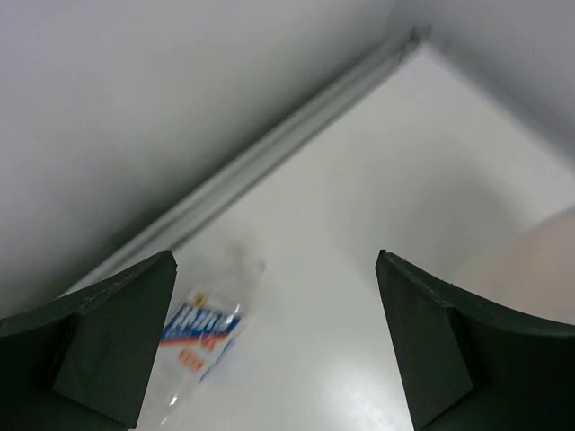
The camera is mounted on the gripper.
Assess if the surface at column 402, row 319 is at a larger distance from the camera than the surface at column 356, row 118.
No.
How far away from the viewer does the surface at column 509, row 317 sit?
0.078 metres.
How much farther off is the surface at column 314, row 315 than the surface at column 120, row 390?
0.288 metres.
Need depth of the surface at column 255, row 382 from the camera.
0.367 metres.
